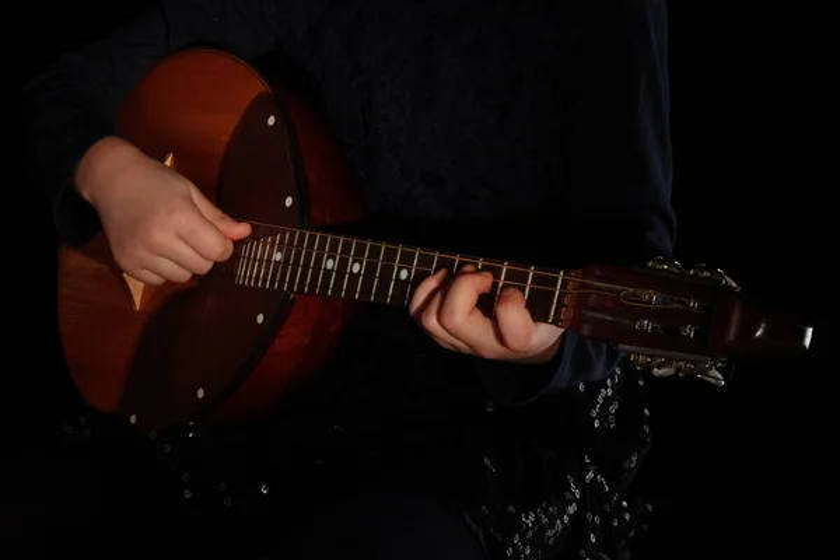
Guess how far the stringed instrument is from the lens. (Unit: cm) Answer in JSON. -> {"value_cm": 103.6}
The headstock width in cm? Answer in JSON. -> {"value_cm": 6.8}
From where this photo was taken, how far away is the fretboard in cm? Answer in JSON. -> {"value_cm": 99.5}
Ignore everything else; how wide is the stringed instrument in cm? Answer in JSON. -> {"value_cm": 21.8}
